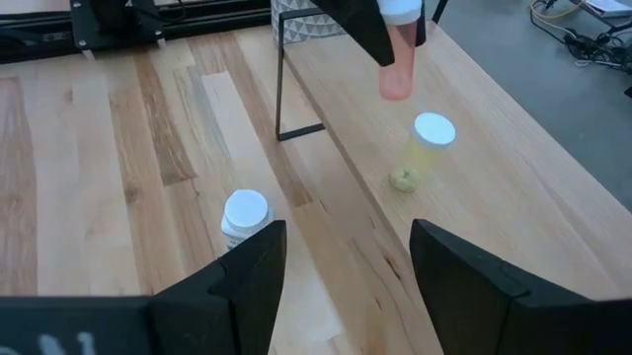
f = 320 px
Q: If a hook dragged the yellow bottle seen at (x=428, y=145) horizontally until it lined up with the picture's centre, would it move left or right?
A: left
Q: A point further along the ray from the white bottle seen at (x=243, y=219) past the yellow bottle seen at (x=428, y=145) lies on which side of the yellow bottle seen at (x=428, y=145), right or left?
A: right
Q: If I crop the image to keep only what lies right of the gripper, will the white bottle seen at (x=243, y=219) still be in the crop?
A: no
